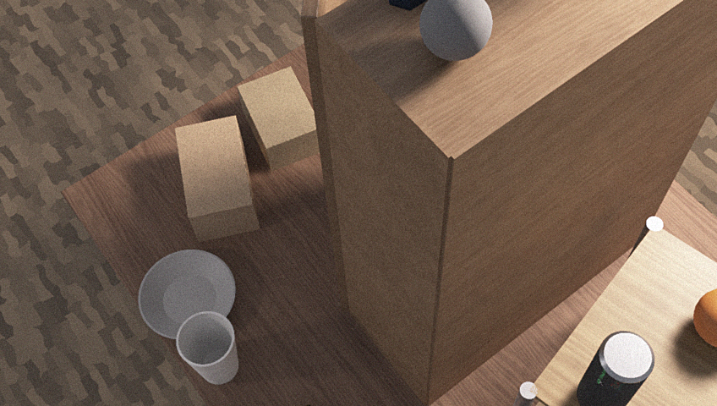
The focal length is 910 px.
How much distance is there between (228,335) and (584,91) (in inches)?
26.25

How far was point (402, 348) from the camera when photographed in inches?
46.13

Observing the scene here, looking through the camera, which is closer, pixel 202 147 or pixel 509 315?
pixel 509 315

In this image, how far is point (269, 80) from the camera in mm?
1447

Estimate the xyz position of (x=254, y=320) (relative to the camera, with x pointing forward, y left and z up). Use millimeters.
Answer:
(1325, 151, -170)

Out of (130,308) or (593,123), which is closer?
(593,123)

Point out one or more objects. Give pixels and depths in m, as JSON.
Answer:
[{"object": "box", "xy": [216, 178], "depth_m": 1.349}, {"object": "plate", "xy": [184, 290], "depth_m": 1.348}, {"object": "cup", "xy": [209, 346], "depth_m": 1.286}, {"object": "ball", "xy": [456, 27], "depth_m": 0.685}]

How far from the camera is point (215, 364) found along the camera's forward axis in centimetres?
118.2

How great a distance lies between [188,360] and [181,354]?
0.01 m

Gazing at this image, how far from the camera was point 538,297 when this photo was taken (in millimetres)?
1199

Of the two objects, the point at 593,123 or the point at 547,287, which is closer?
the point at 593,123

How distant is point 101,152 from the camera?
246.3 cm

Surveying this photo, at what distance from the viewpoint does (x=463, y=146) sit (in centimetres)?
69.1

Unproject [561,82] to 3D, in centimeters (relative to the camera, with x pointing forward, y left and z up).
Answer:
(71.6, -16.0, 9.5)

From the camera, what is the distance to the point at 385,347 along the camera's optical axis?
4.113 feet

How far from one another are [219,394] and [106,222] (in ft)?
1.11

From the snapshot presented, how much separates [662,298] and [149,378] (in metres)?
1.42

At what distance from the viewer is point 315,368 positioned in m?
1.29
